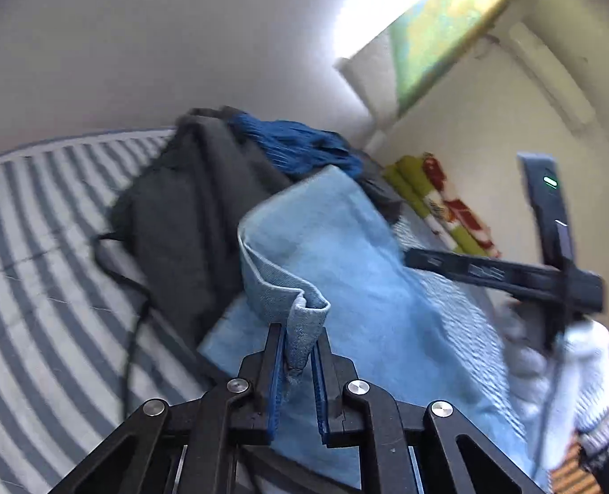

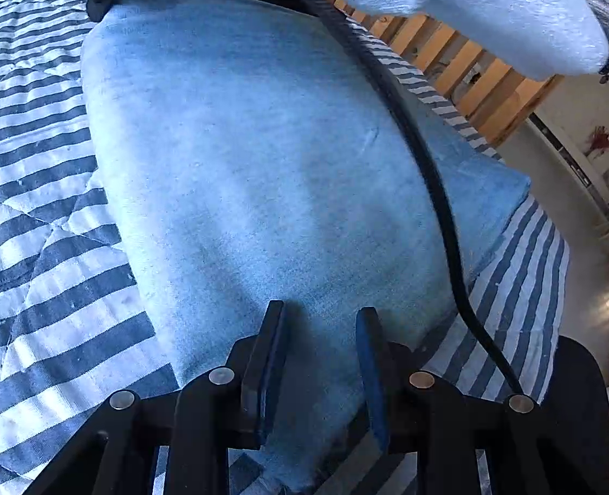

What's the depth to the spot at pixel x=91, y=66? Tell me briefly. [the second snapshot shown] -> Roughly 127 mm from the viewpoint.
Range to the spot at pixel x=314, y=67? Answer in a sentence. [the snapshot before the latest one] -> It's roughly 441 mm from the lens.
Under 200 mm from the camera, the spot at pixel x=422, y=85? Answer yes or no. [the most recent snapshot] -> No.
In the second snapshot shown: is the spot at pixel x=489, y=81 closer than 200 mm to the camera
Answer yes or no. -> No.
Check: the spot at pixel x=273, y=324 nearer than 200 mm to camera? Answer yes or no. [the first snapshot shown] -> Yes.
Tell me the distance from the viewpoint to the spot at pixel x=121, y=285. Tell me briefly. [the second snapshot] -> Roughly 105 mm from the viewpoint.
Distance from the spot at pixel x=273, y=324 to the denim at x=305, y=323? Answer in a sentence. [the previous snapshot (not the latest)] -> I get 16 mm.
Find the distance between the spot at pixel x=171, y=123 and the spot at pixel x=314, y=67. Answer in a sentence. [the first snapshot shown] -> My estimate is 303 mm.
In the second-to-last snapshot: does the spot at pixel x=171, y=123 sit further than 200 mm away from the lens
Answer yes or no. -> Yes.
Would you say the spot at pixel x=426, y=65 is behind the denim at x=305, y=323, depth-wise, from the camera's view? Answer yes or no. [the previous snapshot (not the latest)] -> Yes.
